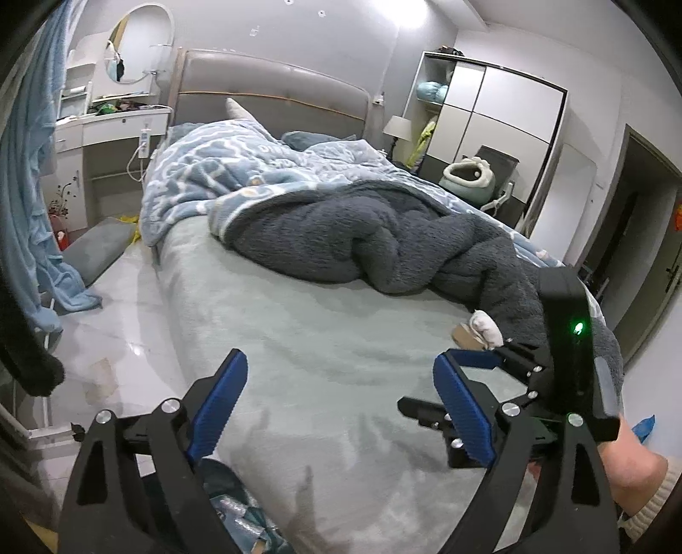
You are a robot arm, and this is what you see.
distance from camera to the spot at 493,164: 167.8 cm
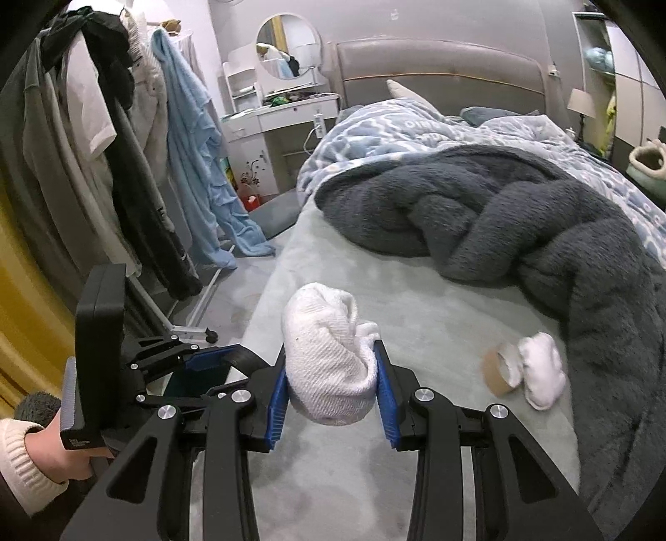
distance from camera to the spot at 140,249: 55.0 cm
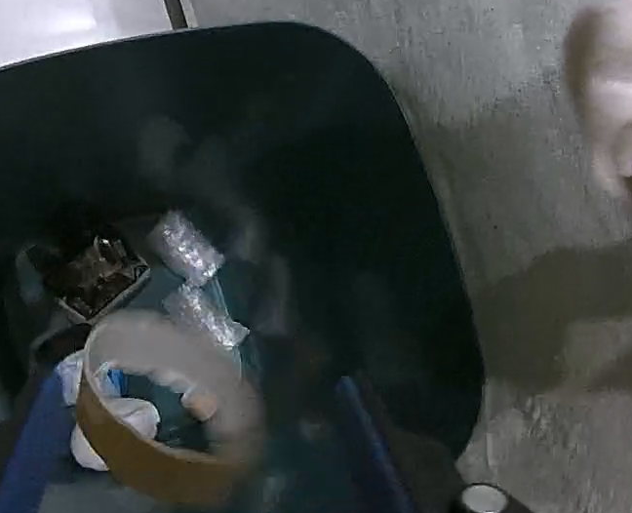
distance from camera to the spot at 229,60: 26.7 cm
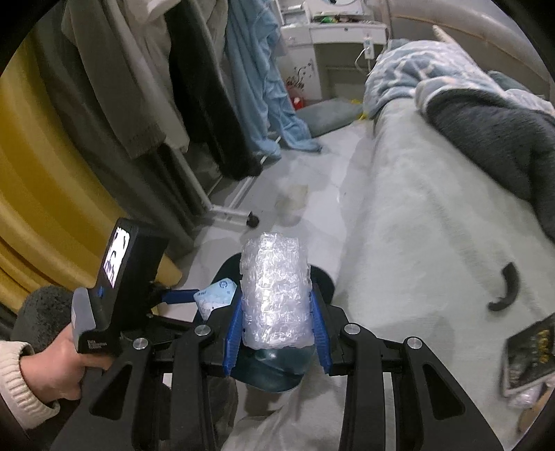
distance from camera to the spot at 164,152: 64.2 cm
